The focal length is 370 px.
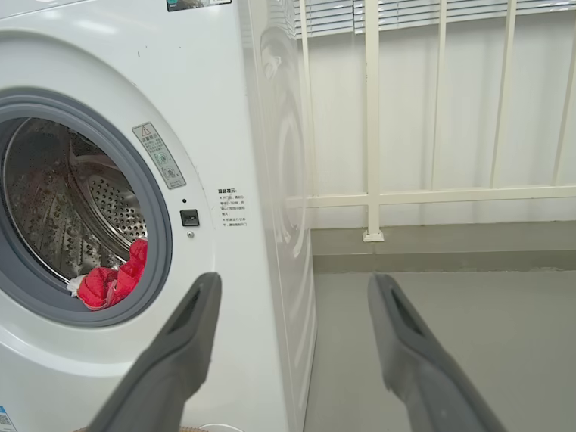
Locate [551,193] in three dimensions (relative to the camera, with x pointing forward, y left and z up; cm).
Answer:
(114.7, -81.9, 7.1)

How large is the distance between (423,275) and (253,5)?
3.172 ft

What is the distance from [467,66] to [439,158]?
0.283 m

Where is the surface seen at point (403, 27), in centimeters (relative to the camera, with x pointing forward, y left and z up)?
(111.8, -34.6, 56.7)

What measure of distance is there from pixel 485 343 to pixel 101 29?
0.929 metres

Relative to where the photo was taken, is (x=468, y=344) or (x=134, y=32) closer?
(x=134, y=32)

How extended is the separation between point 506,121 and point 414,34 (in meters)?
0.393

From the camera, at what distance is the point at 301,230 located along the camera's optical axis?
71.1 cm

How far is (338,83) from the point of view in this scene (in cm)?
119.3

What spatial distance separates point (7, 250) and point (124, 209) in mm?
278

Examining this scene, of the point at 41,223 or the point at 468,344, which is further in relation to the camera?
the point at 468,344

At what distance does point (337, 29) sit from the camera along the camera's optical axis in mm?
1134

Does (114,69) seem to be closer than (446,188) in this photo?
Yes

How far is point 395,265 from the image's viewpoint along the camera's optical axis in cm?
118.0

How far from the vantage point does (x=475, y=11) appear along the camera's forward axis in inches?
40.87

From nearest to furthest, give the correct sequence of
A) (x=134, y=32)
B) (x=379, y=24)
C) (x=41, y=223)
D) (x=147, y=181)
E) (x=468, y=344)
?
(x=134, y=32) → (x=147, y=181) → (x=41, y=223) → (x=468, y=344) → (x=379, y=24)

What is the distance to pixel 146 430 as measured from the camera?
0.200 feet

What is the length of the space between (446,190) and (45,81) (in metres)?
1.120

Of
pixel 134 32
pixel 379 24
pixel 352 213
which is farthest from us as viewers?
pixel 352 213

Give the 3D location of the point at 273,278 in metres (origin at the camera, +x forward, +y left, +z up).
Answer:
(0.472, 0.018, -0.079)

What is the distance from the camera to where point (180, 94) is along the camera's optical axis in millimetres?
394

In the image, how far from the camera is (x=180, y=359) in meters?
0.075

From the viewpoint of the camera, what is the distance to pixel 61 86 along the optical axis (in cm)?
42.4
